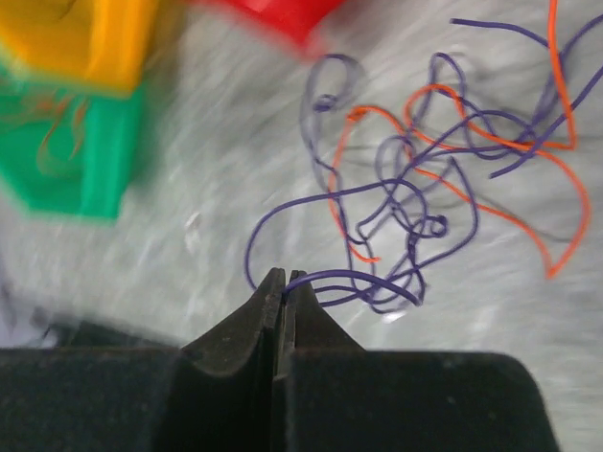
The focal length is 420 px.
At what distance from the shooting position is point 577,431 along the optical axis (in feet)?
0.698

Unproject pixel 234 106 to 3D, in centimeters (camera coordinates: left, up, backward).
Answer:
(4.4, 7.9, -27.4)

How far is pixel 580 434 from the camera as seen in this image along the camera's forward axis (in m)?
0.212

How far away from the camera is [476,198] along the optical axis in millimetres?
203

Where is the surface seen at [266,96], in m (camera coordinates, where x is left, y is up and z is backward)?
(0.022, 0.080, -0.256)

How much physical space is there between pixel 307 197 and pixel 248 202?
0.171ft

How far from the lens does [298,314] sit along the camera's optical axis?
97 millimetres

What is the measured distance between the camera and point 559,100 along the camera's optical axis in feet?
0.556

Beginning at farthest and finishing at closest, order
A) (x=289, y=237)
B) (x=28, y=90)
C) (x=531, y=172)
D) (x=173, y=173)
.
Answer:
(x=28, y=90) → (x=173, y=173) → (x=289, y=237) → (x=531, y=172)

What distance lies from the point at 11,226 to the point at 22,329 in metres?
0.208

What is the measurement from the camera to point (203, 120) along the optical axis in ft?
0.966

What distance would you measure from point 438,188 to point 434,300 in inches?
2.59

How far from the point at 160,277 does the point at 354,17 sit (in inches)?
11.61

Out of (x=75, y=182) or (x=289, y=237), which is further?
(x=75, y=182)

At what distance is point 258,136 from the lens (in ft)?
0.888

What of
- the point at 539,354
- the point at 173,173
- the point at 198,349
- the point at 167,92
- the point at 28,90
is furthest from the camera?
the point at 28,90

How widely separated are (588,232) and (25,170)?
395mm

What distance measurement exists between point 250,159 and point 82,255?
312mm

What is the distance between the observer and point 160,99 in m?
0.314

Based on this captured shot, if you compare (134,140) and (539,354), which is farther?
(134,140)

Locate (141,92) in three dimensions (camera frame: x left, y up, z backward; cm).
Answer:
(11.4, 9.5, -29.4)

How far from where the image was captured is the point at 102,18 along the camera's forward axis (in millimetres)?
251

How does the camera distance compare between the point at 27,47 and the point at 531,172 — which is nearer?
the point at 531,172
